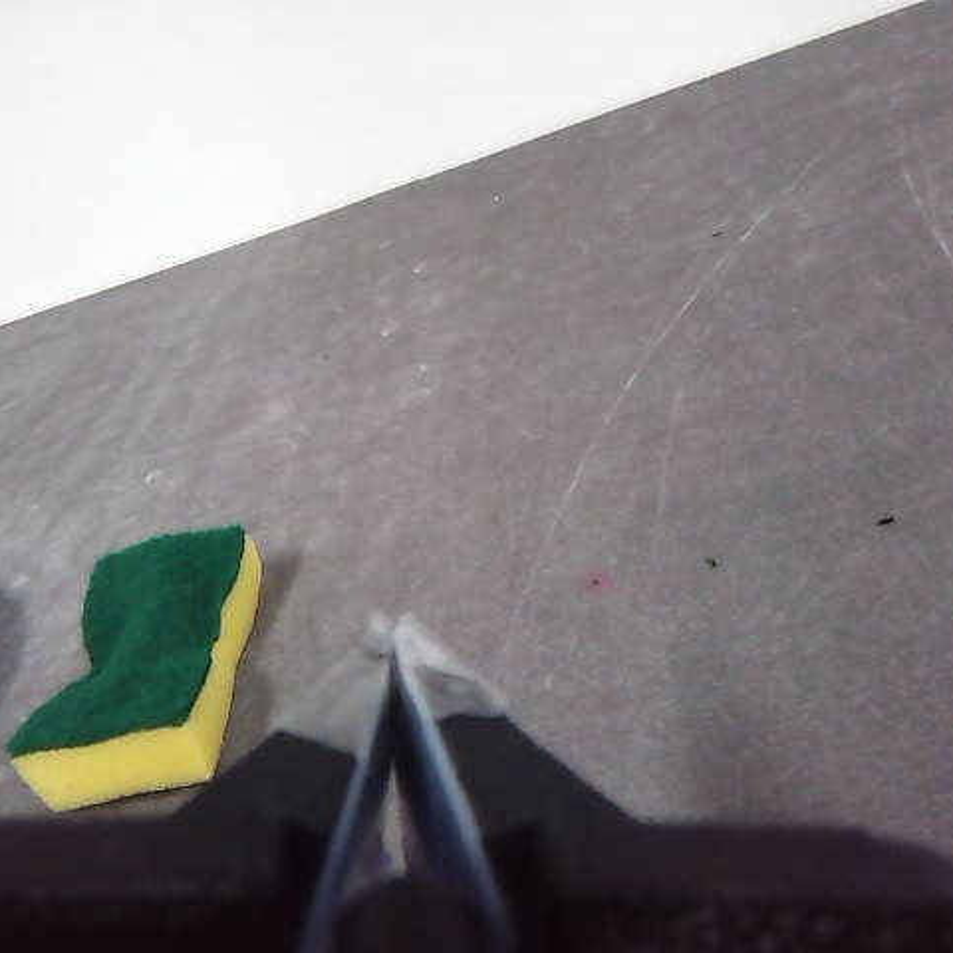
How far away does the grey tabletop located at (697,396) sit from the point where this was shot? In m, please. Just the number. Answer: 0.360
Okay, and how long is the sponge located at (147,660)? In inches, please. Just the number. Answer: 4.3
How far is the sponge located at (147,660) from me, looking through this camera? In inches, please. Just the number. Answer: 11.6
